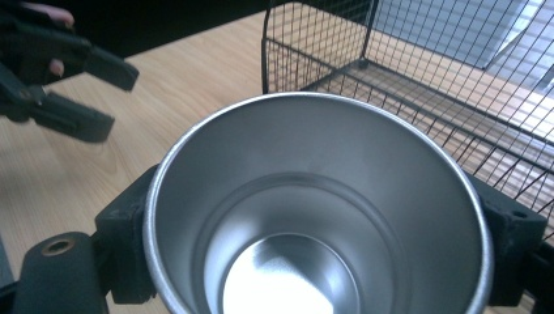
Input: Determine whether pixel column 246, row 226 is positioned farther from the camera than pixel column 34, row 29. Write 1 for yes and 0 for no.
Output: 0
Input: Determine whether pixel column 212, row 226 is positioned farther from the camera than pixel column 169, row 245. Write 1 for yes and 0 for no.
Output: 1
Input: Determine whether pixel column 209, row 263 is positioned farther from the camera than pixel column 160, row 200. Write 1 for yes and 0 for no.
Output: 1
Input: please estimate depth for pixel column 366, row 268
Reply in plain English.
Output: Looks like 9.9 cm.
Input: Kindly provide the distance between pixel column 160, row 200 and pixel column 34, row 29. Reply in plain English.
Output: Around 23.1 cm, point to point.
